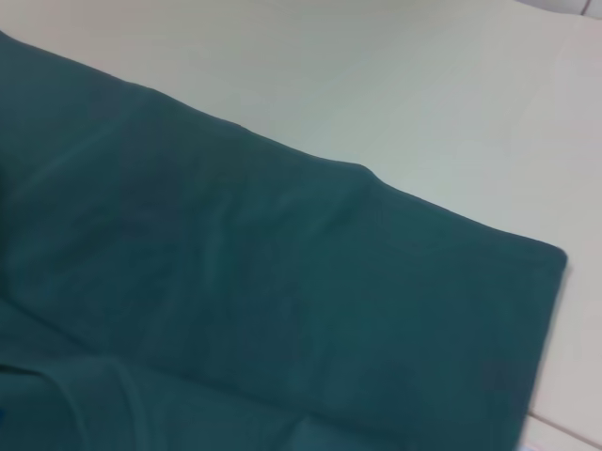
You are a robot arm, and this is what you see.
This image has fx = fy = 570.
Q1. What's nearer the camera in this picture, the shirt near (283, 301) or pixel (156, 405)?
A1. Pixel (156, 405)

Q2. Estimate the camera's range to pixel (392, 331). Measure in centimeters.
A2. Around 34.2 cm

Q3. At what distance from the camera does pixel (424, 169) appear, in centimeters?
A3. Around 46.4 cm

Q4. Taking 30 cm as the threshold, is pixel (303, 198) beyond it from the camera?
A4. Yes

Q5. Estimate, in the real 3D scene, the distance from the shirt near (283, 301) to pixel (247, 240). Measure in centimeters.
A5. Around 5.5 cm

